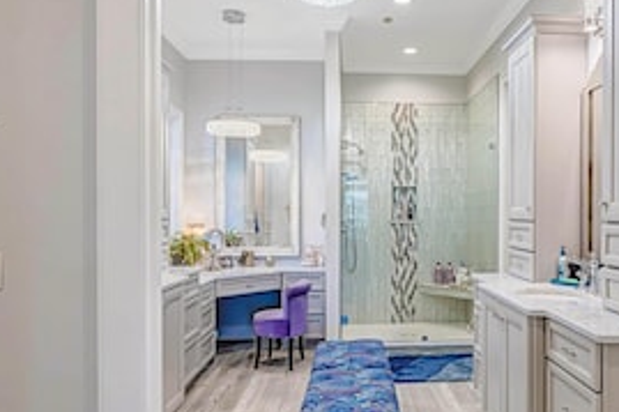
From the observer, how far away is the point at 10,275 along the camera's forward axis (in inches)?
89.2

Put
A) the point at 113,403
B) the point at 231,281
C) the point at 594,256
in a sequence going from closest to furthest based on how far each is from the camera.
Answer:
the point at 113,403 < the point at 594,256 < the point at 231,281

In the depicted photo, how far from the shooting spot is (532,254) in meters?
3.50

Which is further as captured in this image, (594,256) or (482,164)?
(482,164)

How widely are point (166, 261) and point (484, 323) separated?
304 centimetres

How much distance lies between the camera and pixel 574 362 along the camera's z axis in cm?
223

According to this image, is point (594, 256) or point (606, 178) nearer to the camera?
point (606, 178)

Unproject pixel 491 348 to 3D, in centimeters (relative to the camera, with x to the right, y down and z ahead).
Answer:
(102, 79, 334)

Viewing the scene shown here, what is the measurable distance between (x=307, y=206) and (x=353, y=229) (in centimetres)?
62

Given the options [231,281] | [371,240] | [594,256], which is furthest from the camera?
[371,240]

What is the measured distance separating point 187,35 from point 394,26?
6.55ft

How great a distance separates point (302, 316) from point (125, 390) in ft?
10.8

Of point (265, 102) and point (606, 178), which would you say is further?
point (265, 102)

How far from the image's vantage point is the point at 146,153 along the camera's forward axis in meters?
2.16

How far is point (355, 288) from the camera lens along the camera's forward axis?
677 cm

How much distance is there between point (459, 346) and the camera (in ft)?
19.1

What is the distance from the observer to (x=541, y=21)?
343 centimetres

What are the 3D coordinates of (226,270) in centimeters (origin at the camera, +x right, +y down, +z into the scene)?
(-72, 60, 591)

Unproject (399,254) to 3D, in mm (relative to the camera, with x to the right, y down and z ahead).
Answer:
(1022, 533, 6774)

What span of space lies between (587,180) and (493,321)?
0.98 m

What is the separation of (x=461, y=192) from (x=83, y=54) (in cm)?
515

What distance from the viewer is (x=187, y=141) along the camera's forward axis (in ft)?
21.5

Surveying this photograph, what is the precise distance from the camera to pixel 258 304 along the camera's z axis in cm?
653
